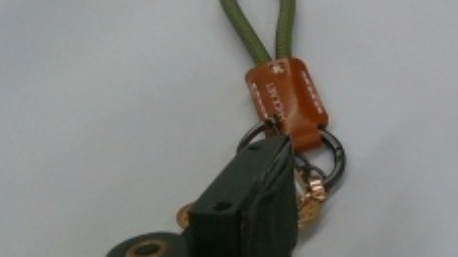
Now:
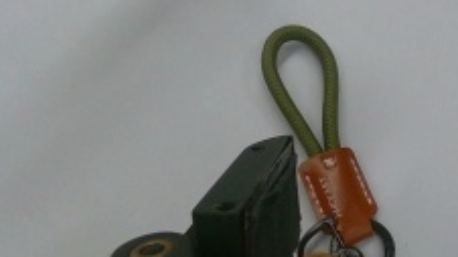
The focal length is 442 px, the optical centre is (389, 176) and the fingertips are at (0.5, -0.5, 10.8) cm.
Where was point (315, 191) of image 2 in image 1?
[260, 97]
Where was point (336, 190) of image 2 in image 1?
[283, 97]
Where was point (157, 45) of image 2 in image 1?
out of view
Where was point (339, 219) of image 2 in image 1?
[285, 124]
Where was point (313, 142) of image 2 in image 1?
[264, 55]
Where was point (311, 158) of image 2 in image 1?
[259, 67]
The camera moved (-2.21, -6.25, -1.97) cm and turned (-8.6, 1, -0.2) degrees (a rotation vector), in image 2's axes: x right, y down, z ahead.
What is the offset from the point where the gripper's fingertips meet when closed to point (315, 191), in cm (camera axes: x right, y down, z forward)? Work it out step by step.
Match in image 1: (260, 97)
Lens distortion: small
With the camera's turn undone = (260, 97) rotated by (8.6, -1, 0.2) degrees = (247, 25)
Parallax in y = 25 - 191 = -166 px
Pixels from centre = 25 - 176 = -151 px
Depth = (focal length * move down - pixels from centre * move ahead) / parallax = (442 * (-6.25) - (-151) * (-1.97)) / (-166) = (-2762.5 - 297.47) / (-166) = -3059.97 / (-166) = 18.4 cm
Right of the camera = (x - centre x) * depth / focal length = (315 - 389) * 18.4 / 442 = -3.1 cm
Down from the camera = (y - centre y) * depth / focal length = (191 - 176) * 18.4 / 442 = 0.6 cm
Offset = (right, down, depth) - fingertips = (-3.1, 0.6, 18.4) - (0.5, -0.5, 10.8) = (-3.6, 1.1, 7.6) cm
Between the fingers? no
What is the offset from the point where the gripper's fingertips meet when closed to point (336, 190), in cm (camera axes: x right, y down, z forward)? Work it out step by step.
Match in image 1: (283, 97)
Lens distortion: small
With the camera's turn undone = (283, 97) rotated by (8.6, -1, 0.2) degrees = (271, 25)
Parallax in y = 25 - 190 = -165 px
Pixels from centre = 25 - 176 = -151 px
Depth = (focal length * move down - pixels from centre * move ahead) / parallax = (442 * (-6.25) - (-151) * (-1.97)) / (-165) = (-2762.5 - 297.47) / (-165) = -3059.97 / (-165) = 18.5 cm
Right of the camera = (x - centre x) * depth / focal length = (336 - 389) * 18.5 / 442 = -2.2 cm
Down from the camera = (y - centre y) * depth / focal length = (190 - 176) * 18.5 / 442 = 0.6 cm
Offset = (right, down, depth) - fingertips = (-2.2, 0.6, 18.5) - (0.5, -0.5, 10.8) = (-2.7, 1.1, 7.7) cm
Between the fingers? no
